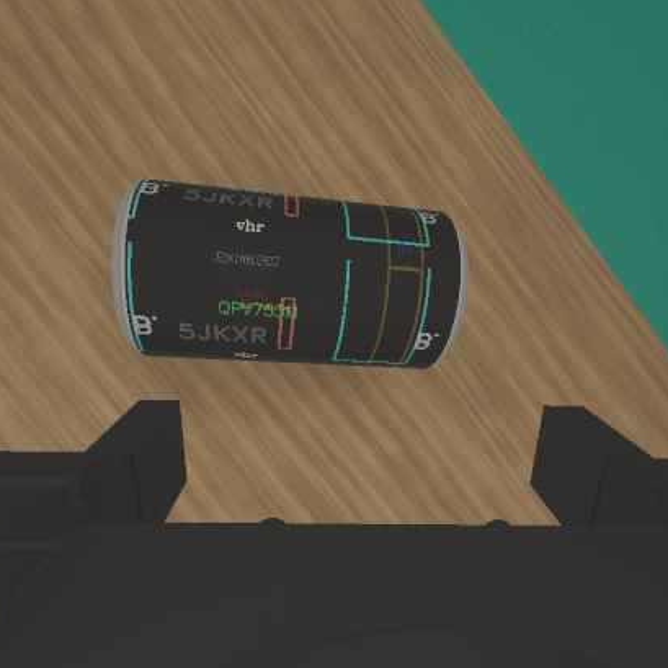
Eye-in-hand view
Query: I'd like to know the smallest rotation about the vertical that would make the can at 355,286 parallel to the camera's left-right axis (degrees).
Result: 2 deg
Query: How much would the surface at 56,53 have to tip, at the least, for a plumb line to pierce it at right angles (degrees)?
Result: 0 deg
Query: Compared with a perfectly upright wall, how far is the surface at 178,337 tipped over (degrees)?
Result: 32 deg
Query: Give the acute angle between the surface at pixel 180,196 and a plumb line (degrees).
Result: 54 deg
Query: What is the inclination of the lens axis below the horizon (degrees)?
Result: 77 deg
